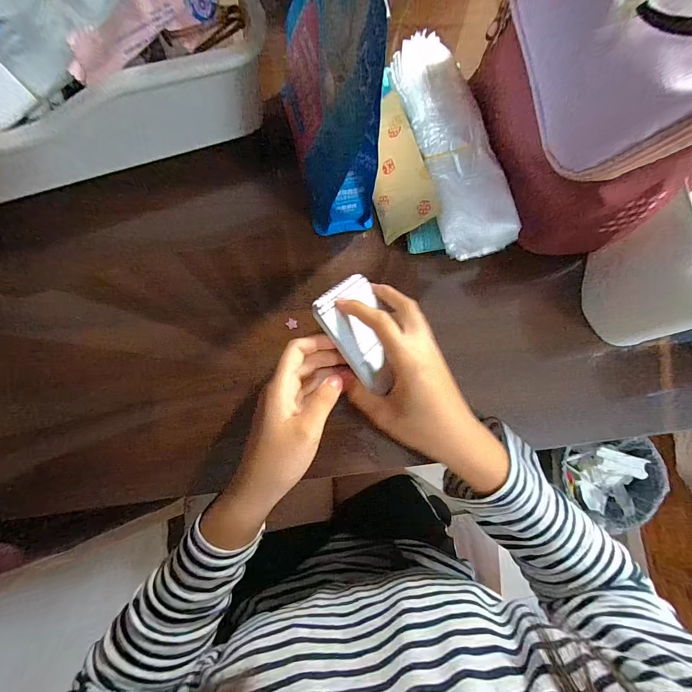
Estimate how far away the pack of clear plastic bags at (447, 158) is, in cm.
32.9
